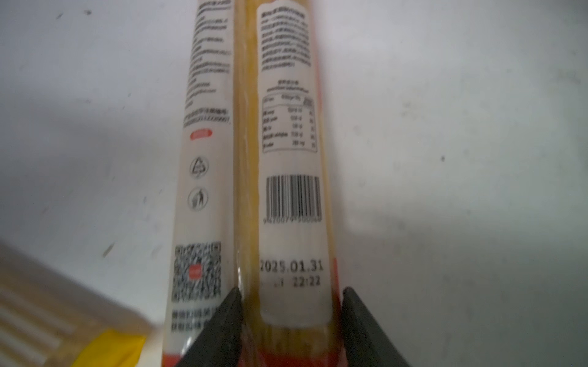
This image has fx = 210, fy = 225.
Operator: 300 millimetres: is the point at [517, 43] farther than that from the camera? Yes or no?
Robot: No
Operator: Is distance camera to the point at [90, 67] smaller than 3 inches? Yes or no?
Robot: No
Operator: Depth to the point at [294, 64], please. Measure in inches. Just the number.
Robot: 4.3
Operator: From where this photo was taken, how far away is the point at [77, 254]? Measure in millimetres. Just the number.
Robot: 115
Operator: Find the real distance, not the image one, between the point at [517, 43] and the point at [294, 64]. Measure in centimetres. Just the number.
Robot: 16.4
